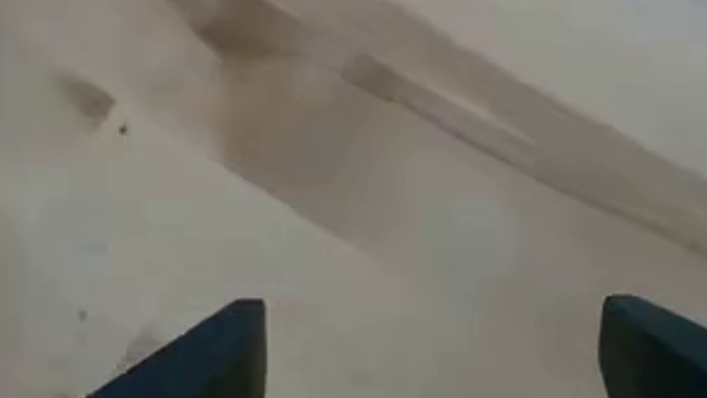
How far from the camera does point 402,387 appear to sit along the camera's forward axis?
18.7cm

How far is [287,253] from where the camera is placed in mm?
201

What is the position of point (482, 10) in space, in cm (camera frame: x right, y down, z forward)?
(3.3, -4.8, 20.2)

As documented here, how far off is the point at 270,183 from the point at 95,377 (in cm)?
6.7

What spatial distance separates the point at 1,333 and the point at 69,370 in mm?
24

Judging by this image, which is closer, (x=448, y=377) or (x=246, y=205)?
(x=448, y=377)

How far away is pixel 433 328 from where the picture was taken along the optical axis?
18.8 cm

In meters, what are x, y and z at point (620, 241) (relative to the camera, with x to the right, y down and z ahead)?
(0.062, 0.010, 0.182)

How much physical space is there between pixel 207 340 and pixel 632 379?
2.02 inches

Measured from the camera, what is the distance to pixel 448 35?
0.203 meters

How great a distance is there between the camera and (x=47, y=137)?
225 millimetres

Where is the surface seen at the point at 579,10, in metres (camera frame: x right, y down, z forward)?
(0.056, -0.047, 0.196)

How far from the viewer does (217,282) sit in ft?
0.668

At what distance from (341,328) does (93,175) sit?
8.2cm

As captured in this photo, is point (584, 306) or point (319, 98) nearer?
point (584, 306)

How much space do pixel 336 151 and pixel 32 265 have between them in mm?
89

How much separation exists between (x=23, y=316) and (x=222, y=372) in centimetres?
15.4

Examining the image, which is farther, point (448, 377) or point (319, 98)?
point (319, 98)

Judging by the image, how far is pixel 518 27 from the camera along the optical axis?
7.83 inches

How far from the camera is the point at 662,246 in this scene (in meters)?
0.180

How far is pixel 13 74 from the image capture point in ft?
0.762
